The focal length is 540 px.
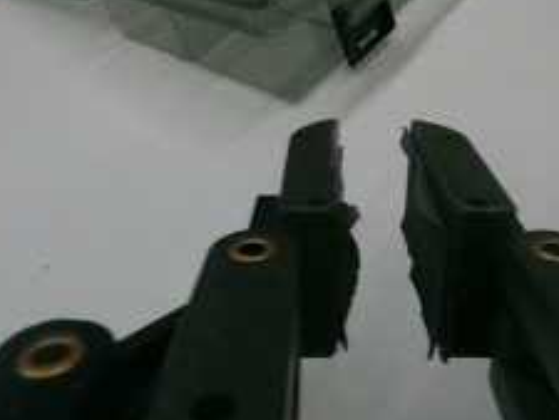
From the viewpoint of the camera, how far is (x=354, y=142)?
0.606 feet

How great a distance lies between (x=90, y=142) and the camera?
23.1 cm

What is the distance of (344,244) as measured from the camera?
8.6 centimetres

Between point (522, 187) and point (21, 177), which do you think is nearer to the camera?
point (522, 187)

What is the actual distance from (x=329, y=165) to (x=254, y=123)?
0.389ft

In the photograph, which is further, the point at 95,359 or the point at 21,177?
the point at 21,177

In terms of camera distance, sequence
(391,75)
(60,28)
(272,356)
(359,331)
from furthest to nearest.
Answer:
(60,28)
(391,75)
(359,331)
(272,356)

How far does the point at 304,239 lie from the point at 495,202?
29 millimetres

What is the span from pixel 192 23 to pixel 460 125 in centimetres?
11.2

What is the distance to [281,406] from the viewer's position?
54 mm

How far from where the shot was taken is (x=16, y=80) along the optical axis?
28.3 cm

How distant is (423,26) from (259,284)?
7.03 inches

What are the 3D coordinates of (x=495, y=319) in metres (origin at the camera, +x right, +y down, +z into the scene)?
(0.034, 0.017, 0.081)

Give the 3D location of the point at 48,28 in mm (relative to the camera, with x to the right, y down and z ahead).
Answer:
(-128, -102, 312)

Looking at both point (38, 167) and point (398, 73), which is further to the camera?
point (38, 167)

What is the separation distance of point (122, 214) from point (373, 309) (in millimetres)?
99

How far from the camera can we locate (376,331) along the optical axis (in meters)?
0.139

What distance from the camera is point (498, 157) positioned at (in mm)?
162

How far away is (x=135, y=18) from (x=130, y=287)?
136 mm

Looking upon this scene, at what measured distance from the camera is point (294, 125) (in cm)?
19.9

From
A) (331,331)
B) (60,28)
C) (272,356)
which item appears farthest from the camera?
(60,28)

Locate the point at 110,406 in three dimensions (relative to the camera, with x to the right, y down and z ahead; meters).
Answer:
(-0.019, 0.022, 0.065)

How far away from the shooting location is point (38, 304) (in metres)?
0.182
